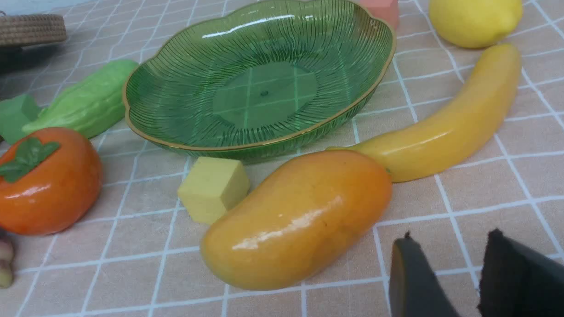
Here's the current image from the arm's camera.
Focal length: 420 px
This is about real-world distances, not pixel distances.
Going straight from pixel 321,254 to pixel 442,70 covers 0.231m.
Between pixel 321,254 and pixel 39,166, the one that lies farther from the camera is pixel 39,166.
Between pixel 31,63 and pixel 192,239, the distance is 0.460m.
